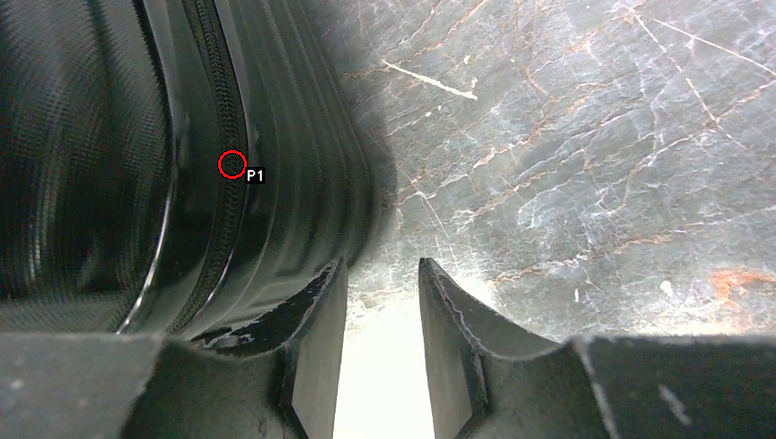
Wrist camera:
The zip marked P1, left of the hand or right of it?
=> My answer: left.
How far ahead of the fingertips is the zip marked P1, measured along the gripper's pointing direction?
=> 0.4 inches in the pointing direction.
